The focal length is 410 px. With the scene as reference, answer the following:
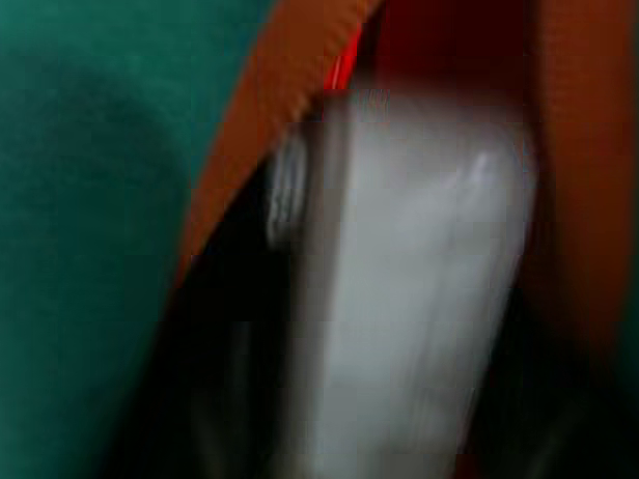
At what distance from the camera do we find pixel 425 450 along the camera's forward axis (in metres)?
0.060

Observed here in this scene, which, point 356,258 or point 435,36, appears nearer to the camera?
point 356,258

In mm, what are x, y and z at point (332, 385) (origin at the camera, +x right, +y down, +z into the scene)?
(2, 20, 56)

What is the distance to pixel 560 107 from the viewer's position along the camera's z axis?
6.3cm

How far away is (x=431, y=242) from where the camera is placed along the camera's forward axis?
0.056m

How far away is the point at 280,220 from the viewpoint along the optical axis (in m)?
0.063

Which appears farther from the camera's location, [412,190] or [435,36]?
[435,36]

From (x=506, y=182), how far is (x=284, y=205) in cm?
3.2

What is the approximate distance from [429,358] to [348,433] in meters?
0.016

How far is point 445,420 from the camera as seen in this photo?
0.194 ft

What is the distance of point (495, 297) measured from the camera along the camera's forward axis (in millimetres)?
57

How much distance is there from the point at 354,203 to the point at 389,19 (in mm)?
57

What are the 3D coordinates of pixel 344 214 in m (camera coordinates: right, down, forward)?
(0.003, -0.003, 0.053)

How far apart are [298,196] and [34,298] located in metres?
0.039

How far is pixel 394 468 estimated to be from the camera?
61 mm

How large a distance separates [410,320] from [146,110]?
0.157 feet

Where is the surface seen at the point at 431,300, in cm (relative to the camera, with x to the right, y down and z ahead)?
(1.5, 0.8, 5.6)

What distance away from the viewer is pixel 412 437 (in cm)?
5.9

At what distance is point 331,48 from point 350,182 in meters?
0.020

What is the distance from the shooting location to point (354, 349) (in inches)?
2.17
